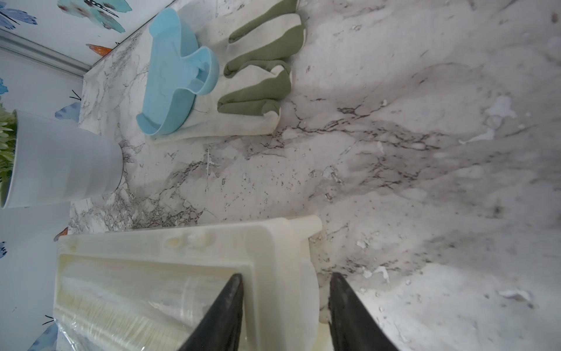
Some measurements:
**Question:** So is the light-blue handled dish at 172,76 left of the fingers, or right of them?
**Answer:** left

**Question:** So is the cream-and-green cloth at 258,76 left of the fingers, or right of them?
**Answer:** left

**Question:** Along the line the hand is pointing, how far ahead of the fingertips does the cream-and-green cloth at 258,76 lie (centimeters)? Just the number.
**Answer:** 13.6

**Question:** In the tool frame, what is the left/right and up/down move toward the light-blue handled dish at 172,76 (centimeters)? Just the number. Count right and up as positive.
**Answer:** -14.8, 8.0

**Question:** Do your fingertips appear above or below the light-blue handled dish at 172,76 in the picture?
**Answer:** below

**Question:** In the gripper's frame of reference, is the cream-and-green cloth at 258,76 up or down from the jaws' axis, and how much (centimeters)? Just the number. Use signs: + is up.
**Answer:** 8.2

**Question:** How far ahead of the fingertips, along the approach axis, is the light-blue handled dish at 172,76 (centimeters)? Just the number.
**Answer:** 22.4

